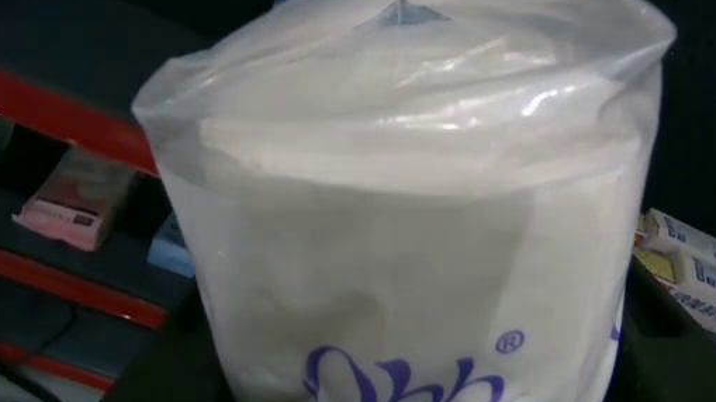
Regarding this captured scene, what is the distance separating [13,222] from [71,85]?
461 mm

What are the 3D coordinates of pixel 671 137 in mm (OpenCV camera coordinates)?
(391, -80, 570)

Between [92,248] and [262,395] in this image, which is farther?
[92,248]

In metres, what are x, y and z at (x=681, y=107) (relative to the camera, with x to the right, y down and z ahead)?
(0.395, -0.114, 0.558)

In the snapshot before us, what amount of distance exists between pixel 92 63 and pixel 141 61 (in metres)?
0.042

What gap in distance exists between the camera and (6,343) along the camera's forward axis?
99.1cm

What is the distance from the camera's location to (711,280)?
16.91 inches

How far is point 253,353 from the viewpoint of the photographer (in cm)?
7.4

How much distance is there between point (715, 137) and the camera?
22.46 inches

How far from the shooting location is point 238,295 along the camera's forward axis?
0.232 feet

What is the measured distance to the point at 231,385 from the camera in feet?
0.259

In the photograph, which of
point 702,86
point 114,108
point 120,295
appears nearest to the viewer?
point 114,108

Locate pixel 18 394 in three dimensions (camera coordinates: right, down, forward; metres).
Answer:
(-0.736, 0.421, 1.022)

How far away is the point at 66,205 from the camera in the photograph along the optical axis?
0.749 m

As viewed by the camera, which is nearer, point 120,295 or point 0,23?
point 0,23

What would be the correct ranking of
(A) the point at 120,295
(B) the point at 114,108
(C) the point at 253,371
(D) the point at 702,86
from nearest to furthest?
(C) the point at 253,371 → (B) the point at 114,108 → (D) the point at 702,86 → (A) the point at 120,295

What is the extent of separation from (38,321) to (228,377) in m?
1.180

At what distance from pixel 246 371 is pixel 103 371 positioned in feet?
3.667

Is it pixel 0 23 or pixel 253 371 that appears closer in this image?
pixel 253 371

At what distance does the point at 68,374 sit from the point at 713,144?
1.236m

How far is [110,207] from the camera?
764mm

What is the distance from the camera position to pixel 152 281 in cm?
75.5
